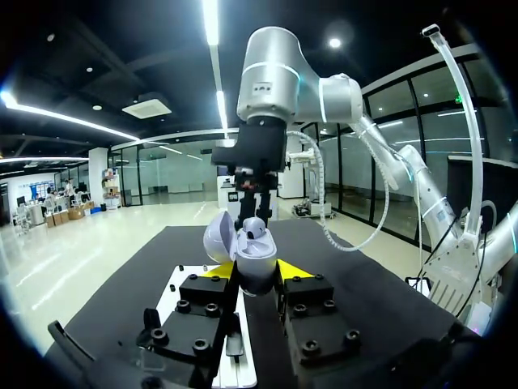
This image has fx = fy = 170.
**Question:** how wide the earbud is? In centimetres, please. Answer in JSON.
**Answer:** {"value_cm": 1.5}

**Question:** Need depth of the earbud from the camera. In centimetres, please. Answer in JSON.
**Answer:** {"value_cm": 11.3}

